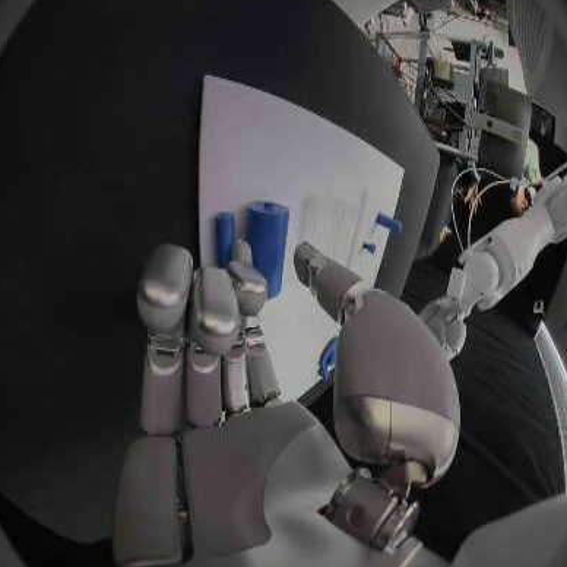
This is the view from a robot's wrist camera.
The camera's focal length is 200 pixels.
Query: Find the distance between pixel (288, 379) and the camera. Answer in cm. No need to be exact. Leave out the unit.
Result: 32
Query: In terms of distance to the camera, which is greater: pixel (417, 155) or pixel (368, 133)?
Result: pixel (417, 155)
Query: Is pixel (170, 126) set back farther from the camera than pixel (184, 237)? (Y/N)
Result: N
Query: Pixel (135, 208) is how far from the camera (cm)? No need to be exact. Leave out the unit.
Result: 11
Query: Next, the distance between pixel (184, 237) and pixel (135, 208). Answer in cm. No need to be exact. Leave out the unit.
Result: 4
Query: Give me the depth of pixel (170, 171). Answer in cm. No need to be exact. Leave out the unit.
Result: 11
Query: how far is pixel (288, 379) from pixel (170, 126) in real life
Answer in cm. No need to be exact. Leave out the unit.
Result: 32
